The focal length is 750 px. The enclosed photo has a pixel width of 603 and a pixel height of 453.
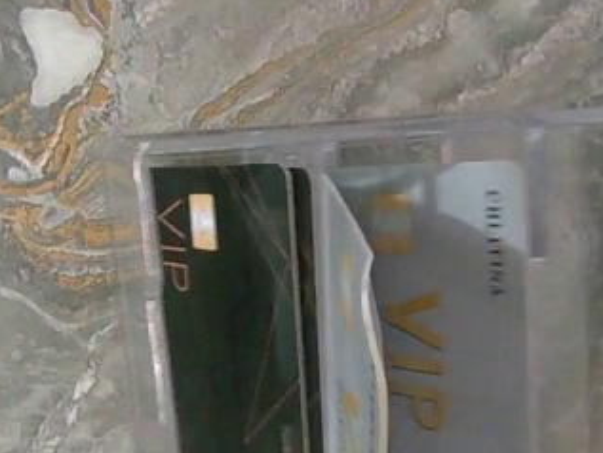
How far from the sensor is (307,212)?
0.423ft

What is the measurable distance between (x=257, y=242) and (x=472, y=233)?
3.9cm

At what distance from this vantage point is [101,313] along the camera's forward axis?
0.589ft

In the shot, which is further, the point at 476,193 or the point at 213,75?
the point at 213,75

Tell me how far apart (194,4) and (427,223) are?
7.8 cm

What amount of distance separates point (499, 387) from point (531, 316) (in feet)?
0.155

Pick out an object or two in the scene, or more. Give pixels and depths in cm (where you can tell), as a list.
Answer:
- grey card (466, 351): 13.4 cm
- dark card (231, 372): 14.3 cm
- whitish credit card (358, 351)

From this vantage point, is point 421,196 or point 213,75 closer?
point 421,196

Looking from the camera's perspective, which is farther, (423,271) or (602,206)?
(602,206)

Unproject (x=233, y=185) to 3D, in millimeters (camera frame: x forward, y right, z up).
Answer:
(139, -12, 7)

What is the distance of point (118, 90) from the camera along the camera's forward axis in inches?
6.85

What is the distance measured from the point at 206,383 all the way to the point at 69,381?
4.9cm

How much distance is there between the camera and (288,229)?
0.131 m

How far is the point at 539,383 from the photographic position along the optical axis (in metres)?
0.179

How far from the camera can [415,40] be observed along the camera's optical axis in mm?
171

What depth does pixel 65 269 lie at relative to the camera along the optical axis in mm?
179

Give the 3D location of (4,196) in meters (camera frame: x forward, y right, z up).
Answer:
(0.177, -0.068, 0.007)

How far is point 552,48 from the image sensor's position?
0.171 m
